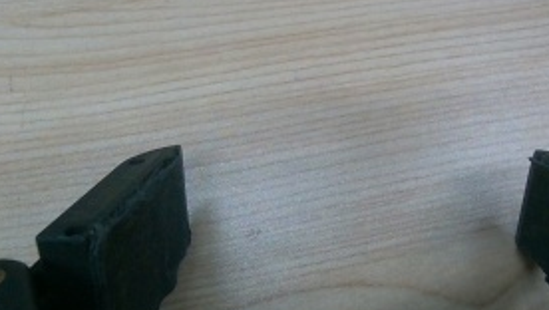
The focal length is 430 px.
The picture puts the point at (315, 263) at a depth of 5.1 in.
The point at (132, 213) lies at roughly 3.1 in from the camera.
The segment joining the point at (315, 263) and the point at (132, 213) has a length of 2.7 in.
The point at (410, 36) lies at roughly 6.3 in from the camera.
